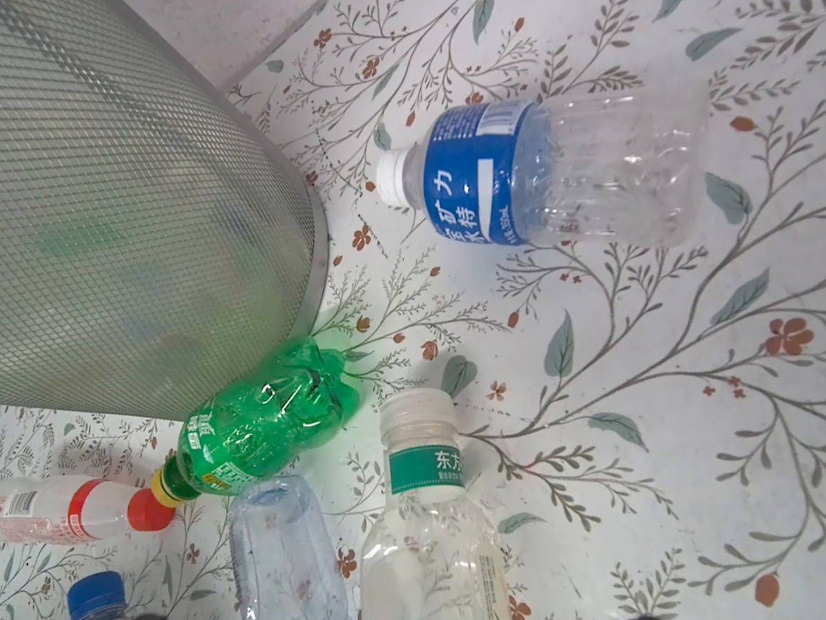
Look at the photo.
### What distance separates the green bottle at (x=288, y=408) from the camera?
about 27.6 centimetres

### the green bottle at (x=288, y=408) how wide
about 5.7 centimetres

